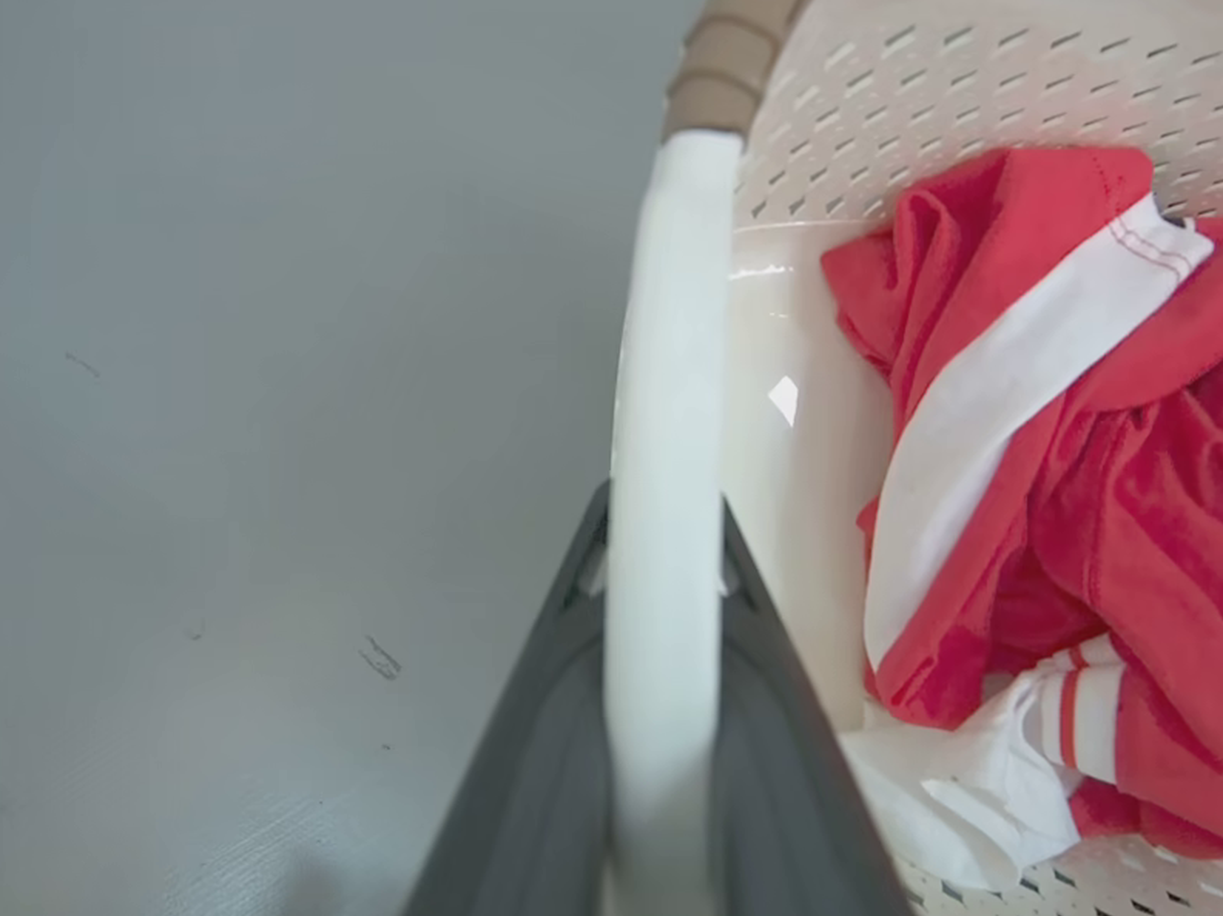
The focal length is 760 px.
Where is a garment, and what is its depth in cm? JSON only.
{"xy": [1179, 423], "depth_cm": 17.2}
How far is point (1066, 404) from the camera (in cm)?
17.0
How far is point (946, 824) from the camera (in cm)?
18.0
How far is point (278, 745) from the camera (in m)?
0.219
